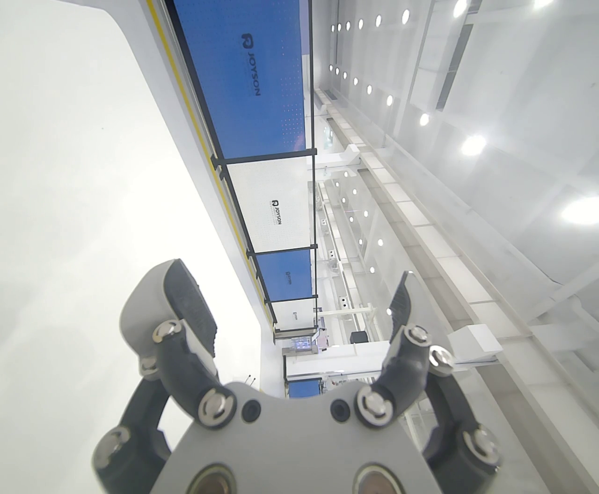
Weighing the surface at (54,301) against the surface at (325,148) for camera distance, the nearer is the surface at (54,301).
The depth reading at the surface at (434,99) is 3.58 metres.
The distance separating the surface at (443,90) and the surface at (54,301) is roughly 5.13 metres.
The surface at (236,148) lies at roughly 2.12 metres from the camera.
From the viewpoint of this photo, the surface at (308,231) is 2.74 metres away.
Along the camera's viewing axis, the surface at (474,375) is 3.04 metres out.
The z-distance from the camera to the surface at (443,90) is 3.44 metres.
